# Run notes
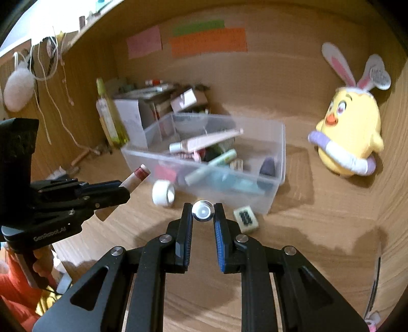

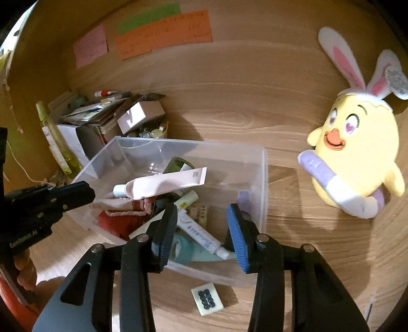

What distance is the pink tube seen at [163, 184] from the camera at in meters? Somewhere near 0.19 m.
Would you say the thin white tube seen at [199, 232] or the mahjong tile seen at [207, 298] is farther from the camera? That would be the thin white tube.
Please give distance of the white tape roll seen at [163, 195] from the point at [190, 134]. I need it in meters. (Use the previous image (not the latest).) About 0.19 m apart.
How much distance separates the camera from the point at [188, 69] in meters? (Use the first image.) Roughly 0.37 m.
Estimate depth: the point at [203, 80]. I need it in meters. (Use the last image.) 0.25 m.
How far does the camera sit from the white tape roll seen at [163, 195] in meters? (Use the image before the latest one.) Estimated at 0.22 m.
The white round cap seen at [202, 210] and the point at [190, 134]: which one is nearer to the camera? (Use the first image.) I'd say the white round cap seen at [202, 210].
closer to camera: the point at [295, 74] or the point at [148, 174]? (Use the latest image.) The point at [295, 74] is nearer.
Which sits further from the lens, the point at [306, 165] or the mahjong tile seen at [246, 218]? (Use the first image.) Looks like the point at [306, 165].
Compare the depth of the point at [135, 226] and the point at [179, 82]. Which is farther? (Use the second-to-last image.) The point at [179, 82], I'd say.
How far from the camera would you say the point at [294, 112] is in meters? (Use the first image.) Roughly 0.32 m.
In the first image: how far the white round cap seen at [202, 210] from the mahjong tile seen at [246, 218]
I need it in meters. I get 0.10 m.
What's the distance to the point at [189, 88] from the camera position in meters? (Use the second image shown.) I'd say 0.27 m.
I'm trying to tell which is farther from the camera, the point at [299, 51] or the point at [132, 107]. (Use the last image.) The more distant is the point at [132, 107].
